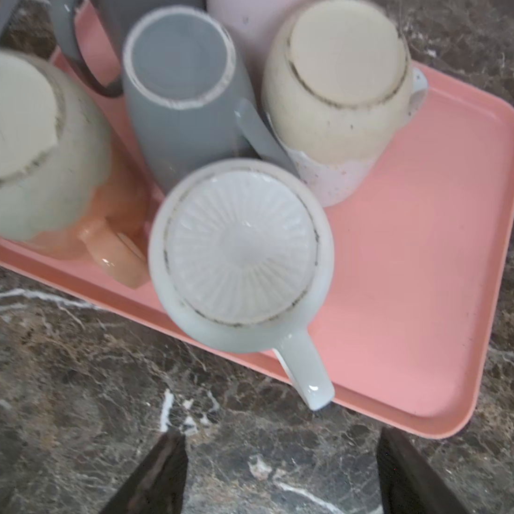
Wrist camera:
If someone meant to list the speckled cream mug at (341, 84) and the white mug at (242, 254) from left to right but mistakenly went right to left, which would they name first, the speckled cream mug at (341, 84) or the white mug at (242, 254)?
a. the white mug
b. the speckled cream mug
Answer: b.
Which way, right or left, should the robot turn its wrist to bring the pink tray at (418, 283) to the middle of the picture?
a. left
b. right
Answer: b.
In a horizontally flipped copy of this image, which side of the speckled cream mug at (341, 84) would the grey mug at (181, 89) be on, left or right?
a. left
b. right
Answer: b.
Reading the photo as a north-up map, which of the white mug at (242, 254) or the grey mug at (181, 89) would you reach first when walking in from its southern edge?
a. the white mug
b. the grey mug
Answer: a.
